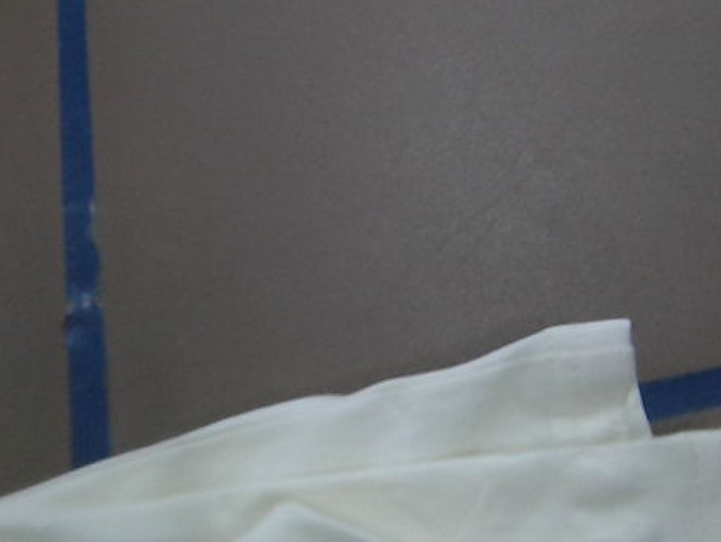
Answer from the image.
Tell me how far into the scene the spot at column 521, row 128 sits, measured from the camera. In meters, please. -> 0.235
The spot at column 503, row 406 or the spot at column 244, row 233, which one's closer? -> spot at column 503, row 406
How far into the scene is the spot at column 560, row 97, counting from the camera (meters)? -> 0.241
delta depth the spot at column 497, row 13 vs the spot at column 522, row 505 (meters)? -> 0.088
